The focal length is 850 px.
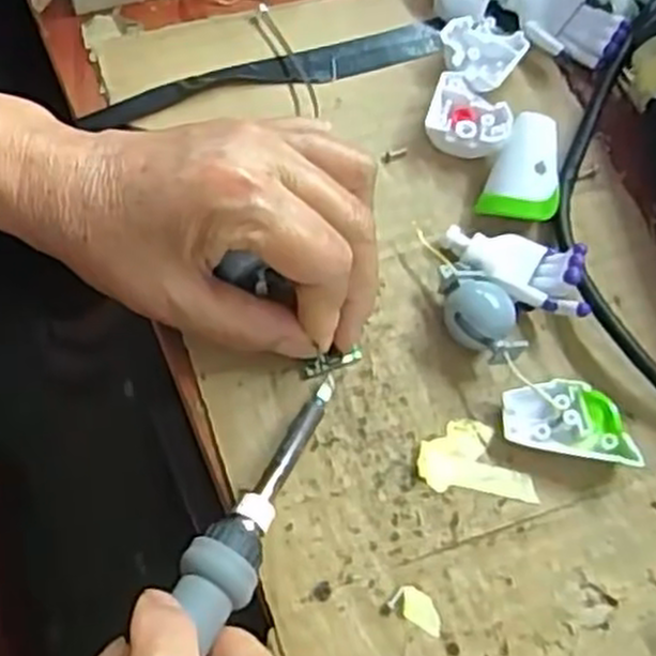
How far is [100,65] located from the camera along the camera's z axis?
0.347m

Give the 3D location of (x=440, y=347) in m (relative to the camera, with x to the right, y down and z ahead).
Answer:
(0.041, 0.006, 0.328)

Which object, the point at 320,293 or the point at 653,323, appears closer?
the point at 320,293

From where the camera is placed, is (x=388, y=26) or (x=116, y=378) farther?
(x=116, y=378)

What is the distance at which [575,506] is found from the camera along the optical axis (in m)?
0.312

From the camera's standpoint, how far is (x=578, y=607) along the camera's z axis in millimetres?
301

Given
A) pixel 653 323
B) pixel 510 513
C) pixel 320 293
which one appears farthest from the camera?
pixel 653 323

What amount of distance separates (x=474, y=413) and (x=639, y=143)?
0.143 meters

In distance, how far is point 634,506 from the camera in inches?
12.39

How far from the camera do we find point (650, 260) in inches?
13.98

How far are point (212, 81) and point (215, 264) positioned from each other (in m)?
0.104

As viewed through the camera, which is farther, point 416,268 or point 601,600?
point 416,268

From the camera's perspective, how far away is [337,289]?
0.918 ft

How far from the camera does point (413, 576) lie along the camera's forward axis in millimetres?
296

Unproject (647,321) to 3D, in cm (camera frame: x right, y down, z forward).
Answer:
(12.0, -0.4, 34.2)

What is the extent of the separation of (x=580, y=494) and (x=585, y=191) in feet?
0.399

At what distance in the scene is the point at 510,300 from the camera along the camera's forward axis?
0.319 meters

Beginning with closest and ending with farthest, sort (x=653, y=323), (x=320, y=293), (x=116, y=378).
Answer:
1. (x=320, y=293)
2. (x=653, y=323)
3. (x=116, y=378)

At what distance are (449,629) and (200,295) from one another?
5.34 inches

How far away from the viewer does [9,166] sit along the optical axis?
270 mm

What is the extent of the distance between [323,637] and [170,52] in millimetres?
235

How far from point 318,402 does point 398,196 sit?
0.316 ft

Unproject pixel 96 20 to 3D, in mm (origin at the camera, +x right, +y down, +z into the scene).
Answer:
(-101, -135, 353)
